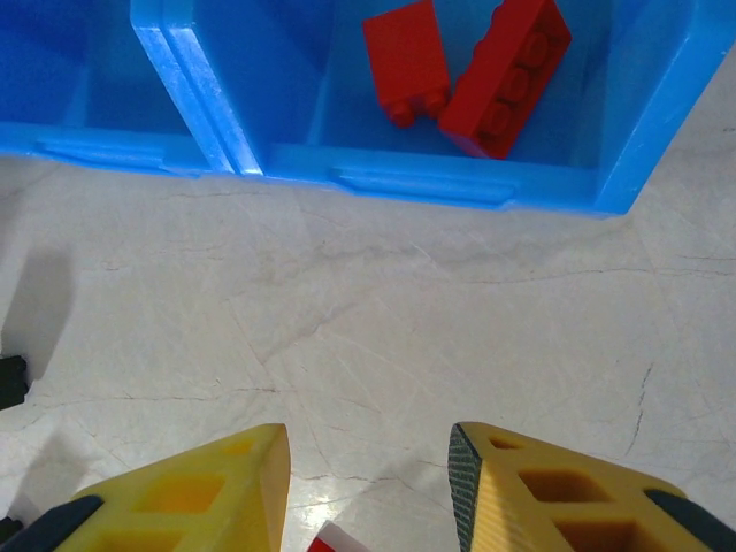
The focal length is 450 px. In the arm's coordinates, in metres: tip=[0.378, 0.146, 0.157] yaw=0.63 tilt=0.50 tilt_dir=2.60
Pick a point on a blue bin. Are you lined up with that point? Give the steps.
Blue bin: pixel (426, 184)
Spot straight below the gripper: (426, 346)
Error right in the image ≈ 0.005 m
Error up in the image ≈ 0.072 m
Image right, in the arm's axes = (cos(yaw), sin(yaw)) = (cos(0.63), sin(0.63)) = (0.808, 0.589)
Image up, in the arm's axes = (-sin(yaw), cos(yaw)) = (-0.589, 0.808)
Move = error right × image right + error up × image up = 0.005 × (0.808, 0.589) + 0.072 × (-0.589, 0.808) = (-0.038, 0.061) m
Target = tip + move = (0.378, 0.146) + (-0.038, 0.061) = (0.340, 0.207) m
Distance to move = √((-0.038)² + 0.061²) = 0.072 m
Lined up (within 0.02 m)? 0.072 ≥ 0.02, so no
